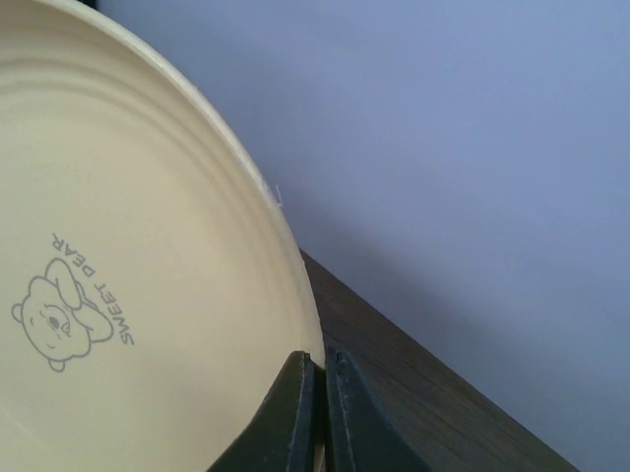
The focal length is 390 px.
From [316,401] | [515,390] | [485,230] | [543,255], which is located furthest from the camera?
[515,390]

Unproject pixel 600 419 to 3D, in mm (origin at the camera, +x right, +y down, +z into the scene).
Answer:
(293, 187, 387)

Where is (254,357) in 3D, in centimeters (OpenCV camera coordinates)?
(-1.8, 3.7, 11.5)

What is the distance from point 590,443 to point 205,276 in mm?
483

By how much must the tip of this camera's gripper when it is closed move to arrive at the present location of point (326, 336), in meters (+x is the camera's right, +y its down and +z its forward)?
(0.014, 0.084, 0.357)

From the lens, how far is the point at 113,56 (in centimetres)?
10.2

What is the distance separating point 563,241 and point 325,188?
0.854ft

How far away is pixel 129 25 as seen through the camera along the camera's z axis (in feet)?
1.913

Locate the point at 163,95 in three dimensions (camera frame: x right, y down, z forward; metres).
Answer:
(-0.040, -0.038, 0.103)

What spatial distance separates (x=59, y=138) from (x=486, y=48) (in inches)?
12.73

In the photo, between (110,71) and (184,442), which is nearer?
(110,71)

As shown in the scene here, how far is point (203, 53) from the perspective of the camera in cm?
51.4

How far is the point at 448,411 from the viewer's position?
0.427 m

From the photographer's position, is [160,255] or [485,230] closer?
[160,255]

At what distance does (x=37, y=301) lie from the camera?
0.136m

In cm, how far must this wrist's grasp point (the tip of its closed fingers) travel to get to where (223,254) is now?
4.5

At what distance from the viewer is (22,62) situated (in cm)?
11.3

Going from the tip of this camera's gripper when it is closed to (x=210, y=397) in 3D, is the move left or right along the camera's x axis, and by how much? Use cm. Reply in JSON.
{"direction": "left", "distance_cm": 3.5}

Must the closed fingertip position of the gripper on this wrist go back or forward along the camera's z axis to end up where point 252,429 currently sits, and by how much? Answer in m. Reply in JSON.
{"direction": "back", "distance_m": 0.037}

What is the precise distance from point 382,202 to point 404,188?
3.3cm

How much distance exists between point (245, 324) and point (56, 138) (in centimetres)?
8.5

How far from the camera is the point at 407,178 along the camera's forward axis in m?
0.409

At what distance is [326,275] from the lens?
1.727ft

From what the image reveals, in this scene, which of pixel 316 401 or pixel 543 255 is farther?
pixel 543 255

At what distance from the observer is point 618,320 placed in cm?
34.1

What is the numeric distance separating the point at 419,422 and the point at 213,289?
1.220 feet

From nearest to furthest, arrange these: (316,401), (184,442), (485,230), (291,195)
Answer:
(316,401), (184,442), (485,230), (291,195)
